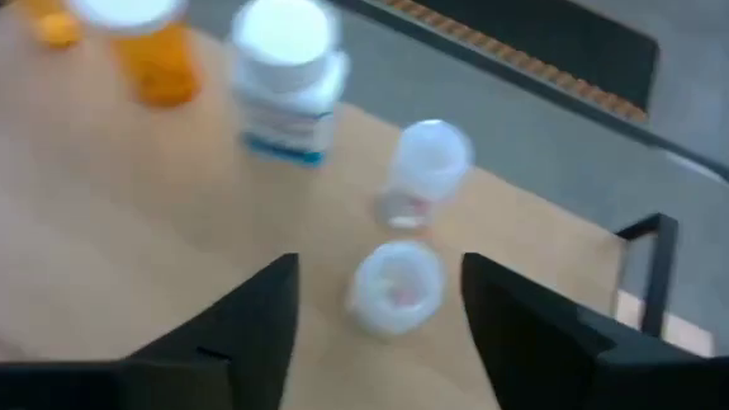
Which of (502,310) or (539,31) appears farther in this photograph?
(539,31)

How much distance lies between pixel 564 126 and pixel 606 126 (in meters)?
0.169

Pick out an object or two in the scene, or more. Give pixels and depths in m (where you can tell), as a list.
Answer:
- white labelled bottle (285, 72): 0.163 m
- small clear bottle (394, 286)

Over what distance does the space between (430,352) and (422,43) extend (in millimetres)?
1594

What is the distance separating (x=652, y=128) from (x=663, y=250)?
67.71 inches

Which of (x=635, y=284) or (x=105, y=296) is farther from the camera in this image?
(x=635, y=284)

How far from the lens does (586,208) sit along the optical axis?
144.9 cm

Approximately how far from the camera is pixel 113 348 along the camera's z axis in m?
0.184

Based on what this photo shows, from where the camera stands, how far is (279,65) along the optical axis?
0.160 metres

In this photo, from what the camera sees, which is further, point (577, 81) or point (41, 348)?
point (577, 81)

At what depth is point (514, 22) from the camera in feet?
5.678

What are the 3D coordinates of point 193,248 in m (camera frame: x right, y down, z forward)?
(-0.087, 0.022, 0.207)

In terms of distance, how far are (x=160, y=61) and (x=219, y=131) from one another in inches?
1.84

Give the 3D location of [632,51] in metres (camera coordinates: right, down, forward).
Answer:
(1.130, -0.648, 1.773)

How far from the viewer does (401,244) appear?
219mm

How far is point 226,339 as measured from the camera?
6.3 cm

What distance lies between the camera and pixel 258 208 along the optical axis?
0.724 feet

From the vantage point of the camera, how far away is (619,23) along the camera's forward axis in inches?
71.74
